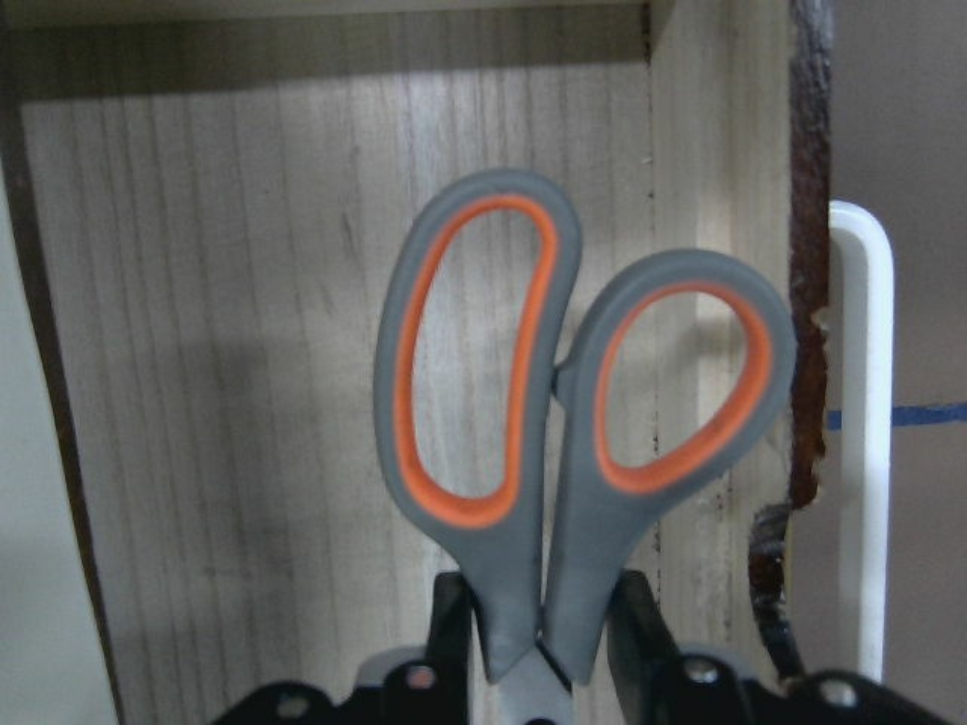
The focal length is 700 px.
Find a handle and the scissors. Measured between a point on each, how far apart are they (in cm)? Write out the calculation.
Handle: pixel (488, 532), depth: about 13.8 cm
Scissors: pixel (609, 502), depth: about 13.6 cm
Offset in the image plane: about 2.4 cm
Depth offset = 13.8 - 13.6 = 0.2 cm
Distance = sqrt(offset in the image plane^2 + depth offset^2) = sqrt(2.4^2 + 0.2^2) = 2.4 cm
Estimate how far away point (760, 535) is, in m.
0.175
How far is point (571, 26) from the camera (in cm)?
20.2
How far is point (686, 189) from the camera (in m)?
0.184
